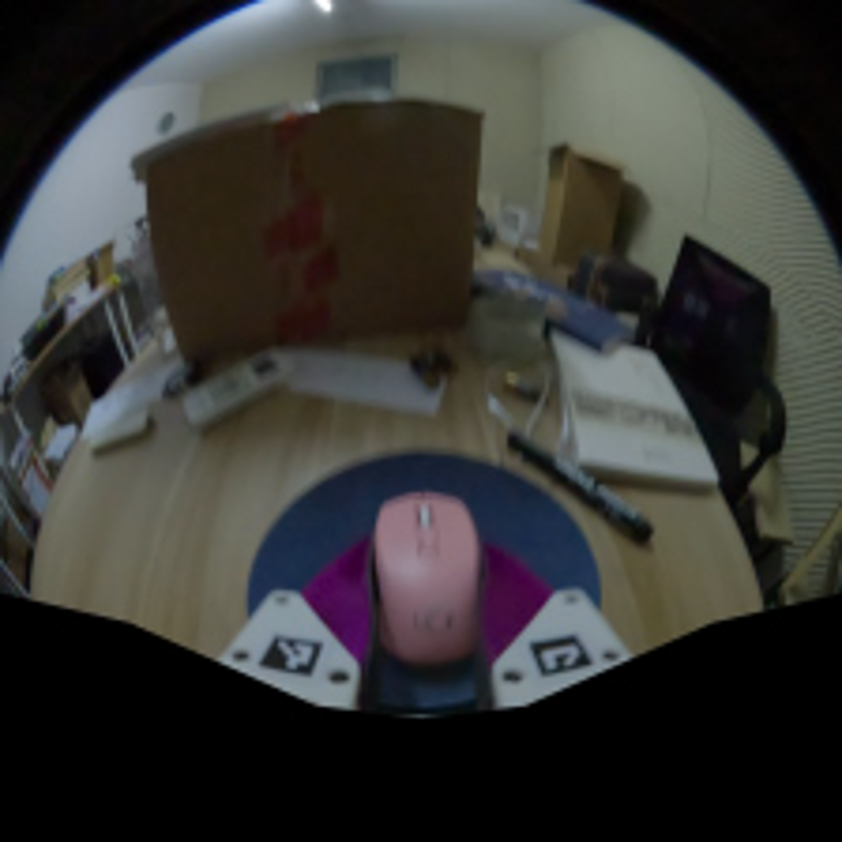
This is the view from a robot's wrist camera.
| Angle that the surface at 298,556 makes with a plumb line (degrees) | 89 deg |
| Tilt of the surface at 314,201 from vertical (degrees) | 0 deg |
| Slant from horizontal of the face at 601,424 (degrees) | 1 deg |
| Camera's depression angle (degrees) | 42 deg |
